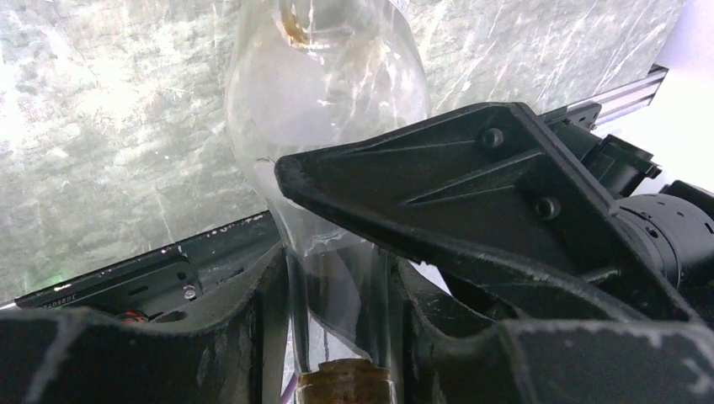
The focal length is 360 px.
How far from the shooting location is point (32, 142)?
0.217m

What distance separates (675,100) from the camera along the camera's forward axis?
62.7cm

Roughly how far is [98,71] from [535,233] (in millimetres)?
247

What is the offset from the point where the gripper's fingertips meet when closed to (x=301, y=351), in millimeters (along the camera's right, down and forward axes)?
(-12, 32, -28)

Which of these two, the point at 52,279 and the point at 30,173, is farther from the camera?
the point at 52,279

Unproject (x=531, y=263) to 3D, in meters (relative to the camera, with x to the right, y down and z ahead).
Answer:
(0.044, 0.015, 0.091)

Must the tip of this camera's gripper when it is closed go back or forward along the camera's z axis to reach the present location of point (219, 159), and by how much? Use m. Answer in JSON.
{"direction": "forward", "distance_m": 0.138}

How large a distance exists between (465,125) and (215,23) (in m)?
0.187

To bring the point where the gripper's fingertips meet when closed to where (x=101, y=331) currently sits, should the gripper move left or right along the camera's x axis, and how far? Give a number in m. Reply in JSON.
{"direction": "left", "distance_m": 0.021}

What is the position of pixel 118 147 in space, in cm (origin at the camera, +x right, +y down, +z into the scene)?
(-16.1, -3.8, 24.3)

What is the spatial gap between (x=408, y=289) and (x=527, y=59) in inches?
16.17

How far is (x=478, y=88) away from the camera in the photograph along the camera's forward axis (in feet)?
1.305

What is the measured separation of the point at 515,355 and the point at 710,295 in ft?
0.625

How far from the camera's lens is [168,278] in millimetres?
317

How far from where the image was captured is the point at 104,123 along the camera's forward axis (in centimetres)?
23.0

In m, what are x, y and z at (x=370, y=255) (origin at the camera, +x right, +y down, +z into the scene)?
(0.005, 0.018, 0.126)

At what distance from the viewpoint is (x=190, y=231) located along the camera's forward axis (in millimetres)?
313

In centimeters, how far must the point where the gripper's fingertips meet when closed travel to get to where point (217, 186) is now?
18.9

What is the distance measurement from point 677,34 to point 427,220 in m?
0.750

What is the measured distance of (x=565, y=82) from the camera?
0.479m

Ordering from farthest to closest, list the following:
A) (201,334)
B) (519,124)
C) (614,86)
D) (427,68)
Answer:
1. (614,86)
2. (427,68)
3. (519,124)
4. (201,334)

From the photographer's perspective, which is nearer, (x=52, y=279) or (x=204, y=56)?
(x=204, y=56)

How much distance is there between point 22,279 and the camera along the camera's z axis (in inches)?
10.29

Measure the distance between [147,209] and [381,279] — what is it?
231 millimetres

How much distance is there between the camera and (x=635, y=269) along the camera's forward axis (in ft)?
0.302

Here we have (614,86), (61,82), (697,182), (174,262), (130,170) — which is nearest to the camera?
(61,82)

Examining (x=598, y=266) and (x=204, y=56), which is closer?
(x=598, y=266)
